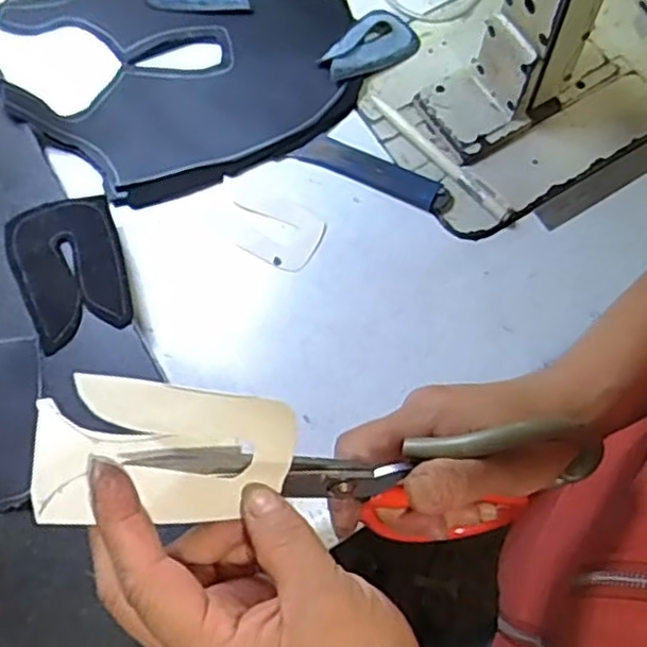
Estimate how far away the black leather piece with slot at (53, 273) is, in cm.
44.1
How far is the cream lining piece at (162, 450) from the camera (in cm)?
25.1
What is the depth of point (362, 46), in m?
0.517
